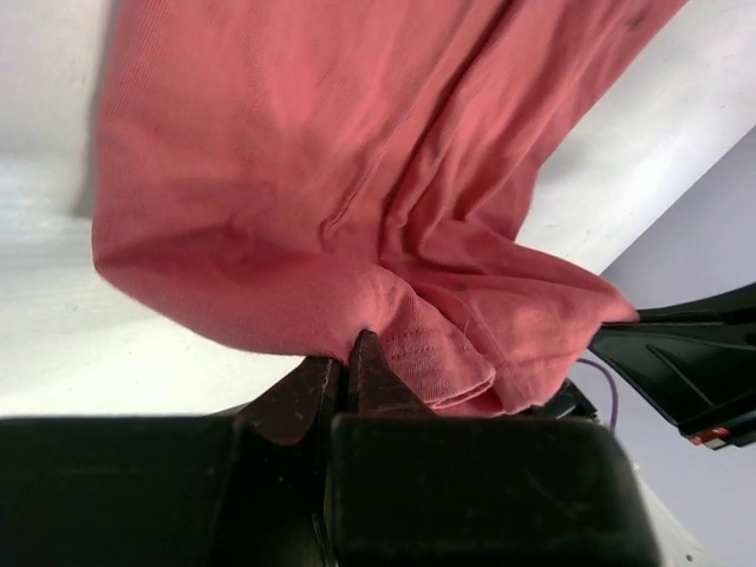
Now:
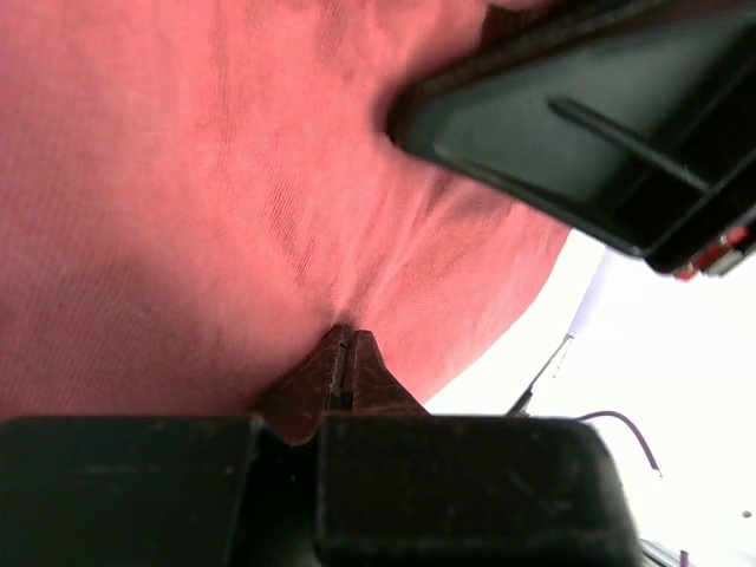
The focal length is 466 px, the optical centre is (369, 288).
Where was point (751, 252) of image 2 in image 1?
moved
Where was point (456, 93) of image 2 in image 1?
moved
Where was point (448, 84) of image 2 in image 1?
moved
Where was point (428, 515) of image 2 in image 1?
on the gripper
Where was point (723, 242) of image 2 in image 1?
moved
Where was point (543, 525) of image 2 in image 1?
on the gripper
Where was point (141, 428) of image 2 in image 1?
on the gripper
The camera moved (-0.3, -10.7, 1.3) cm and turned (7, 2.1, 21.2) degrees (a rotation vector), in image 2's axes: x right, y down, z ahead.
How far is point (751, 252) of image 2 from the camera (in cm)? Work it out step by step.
Same point in image 1: it moved, so can't triangulate
Depth ≈ 12.3 cm
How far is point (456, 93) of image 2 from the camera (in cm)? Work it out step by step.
Same point in image 1: it moved, so can't triangulate
Depth ≈ 9.6 cm
